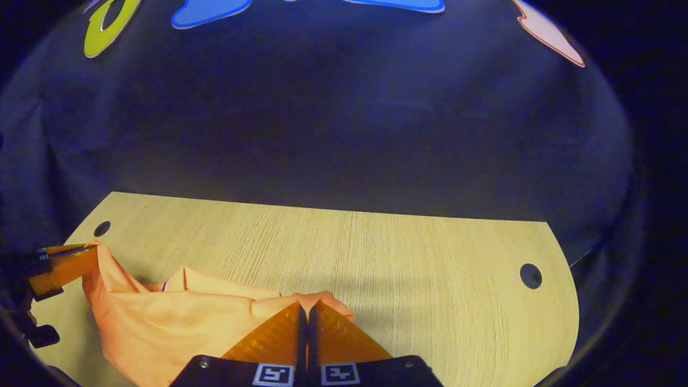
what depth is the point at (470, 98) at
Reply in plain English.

The point at (470, 98) sits 241 mm from the camera.

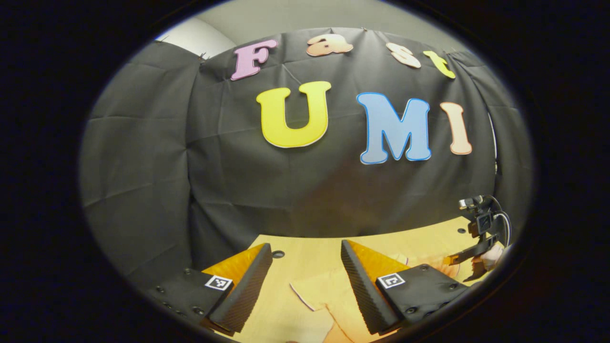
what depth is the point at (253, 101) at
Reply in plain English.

The point at (253, 101) sits 596 mm from the camera.

